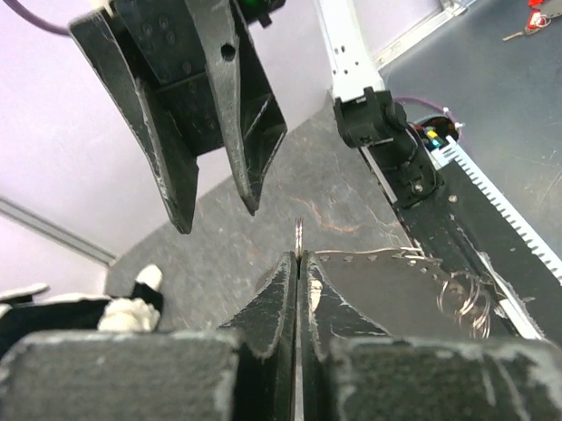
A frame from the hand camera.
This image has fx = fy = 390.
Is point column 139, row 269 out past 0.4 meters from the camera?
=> yes
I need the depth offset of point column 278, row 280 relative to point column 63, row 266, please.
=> approximately -0.856 meters
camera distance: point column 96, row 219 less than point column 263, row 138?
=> no
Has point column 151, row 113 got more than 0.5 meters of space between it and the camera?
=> no
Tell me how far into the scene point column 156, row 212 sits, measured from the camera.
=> approximately 1.014 meters
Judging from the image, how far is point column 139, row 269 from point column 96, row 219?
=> approximately 0.178 meters
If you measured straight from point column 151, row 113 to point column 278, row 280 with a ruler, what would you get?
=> approximately 0.140 meters
